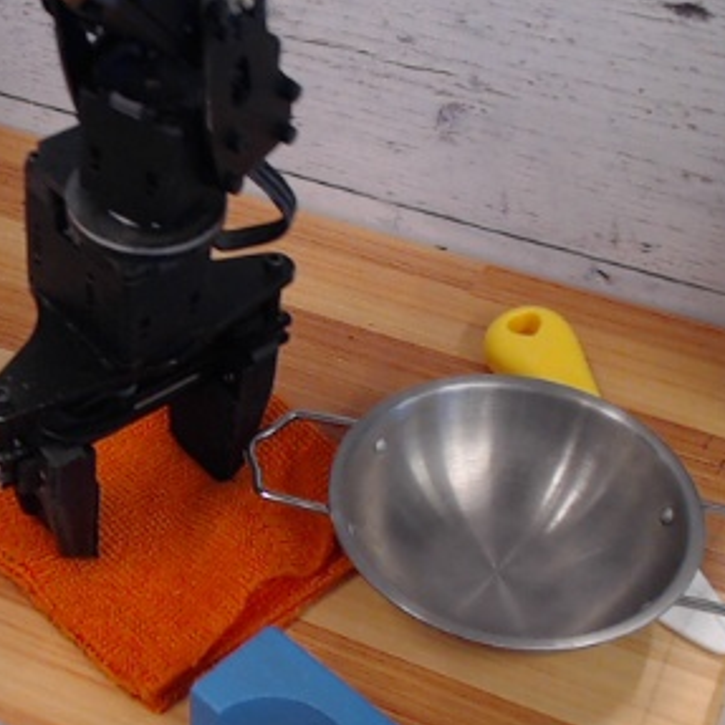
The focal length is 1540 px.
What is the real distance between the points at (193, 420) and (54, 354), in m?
0.07
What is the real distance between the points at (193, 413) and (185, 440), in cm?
1.4
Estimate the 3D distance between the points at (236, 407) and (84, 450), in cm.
5.7
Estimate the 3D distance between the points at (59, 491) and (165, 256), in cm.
7.3
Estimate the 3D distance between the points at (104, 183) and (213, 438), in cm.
11.1
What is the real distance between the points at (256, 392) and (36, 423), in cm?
7.1
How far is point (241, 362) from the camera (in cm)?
42.7
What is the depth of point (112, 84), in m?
0.35
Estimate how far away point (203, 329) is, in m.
0.41
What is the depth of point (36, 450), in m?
0.40
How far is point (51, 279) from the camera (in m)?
0.41
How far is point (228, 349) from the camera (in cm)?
43.0
